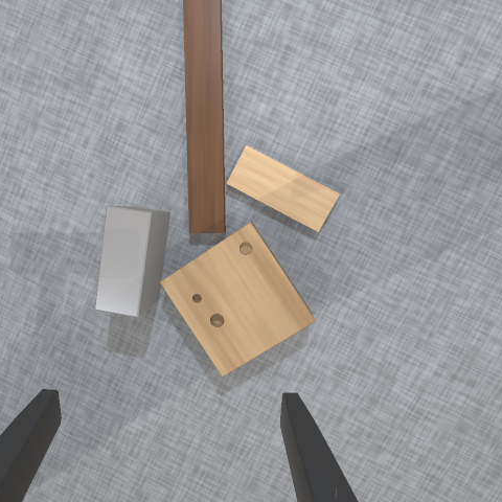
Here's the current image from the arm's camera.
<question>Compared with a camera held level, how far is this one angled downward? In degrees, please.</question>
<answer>84</answer>
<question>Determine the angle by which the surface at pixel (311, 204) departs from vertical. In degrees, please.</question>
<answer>90</answer>
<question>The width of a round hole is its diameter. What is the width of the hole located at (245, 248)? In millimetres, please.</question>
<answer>7</answer>
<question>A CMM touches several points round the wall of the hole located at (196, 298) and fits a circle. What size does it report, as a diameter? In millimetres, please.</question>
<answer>5</answer>
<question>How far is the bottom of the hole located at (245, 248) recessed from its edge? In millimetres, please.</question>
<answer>4</answer>
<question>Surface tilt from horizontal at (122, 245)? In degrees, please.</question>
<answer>0</answer>
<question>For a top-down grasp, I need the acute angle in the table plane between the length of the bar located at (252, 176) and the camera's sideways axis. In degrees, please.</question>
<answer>28</answer>
